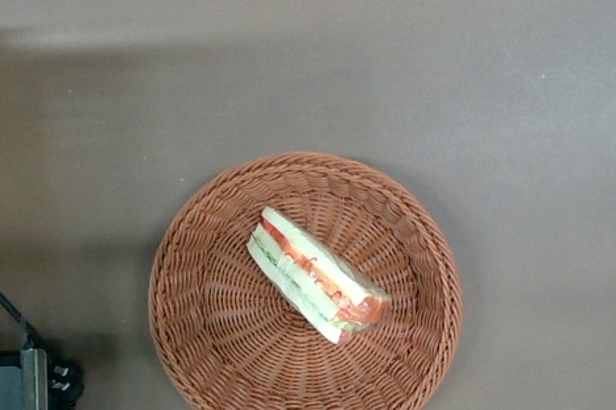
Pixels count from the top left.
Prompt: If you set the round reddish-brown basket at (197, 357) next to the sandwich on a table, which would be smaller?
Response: sandwich

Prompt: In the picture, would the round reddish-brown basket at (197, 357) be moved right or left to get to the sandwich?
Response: right

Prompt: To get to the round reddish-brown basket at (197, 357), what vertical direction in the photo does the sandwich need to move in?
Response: down

